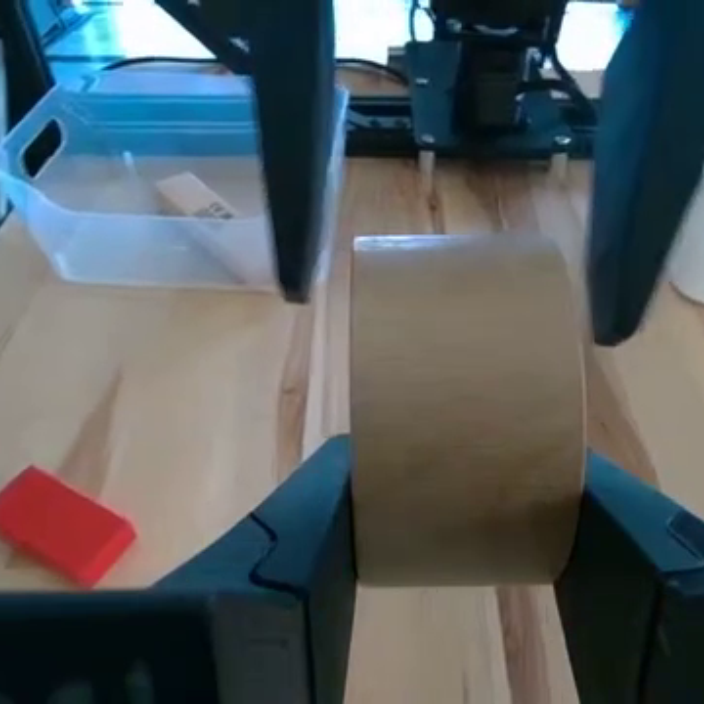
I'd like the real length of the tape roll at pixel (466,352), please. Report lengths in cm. ~5.0 cm
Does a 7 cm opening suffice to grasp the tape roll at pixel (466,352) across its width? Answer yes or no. yes
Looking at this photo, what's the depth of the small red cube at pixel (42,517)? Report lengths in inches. ~10.8 in
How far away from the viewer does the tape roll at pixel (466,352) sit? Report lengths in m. ~0.083 m
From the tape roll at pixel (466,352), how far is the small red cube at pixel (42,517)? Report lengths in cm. ~25.8 cm
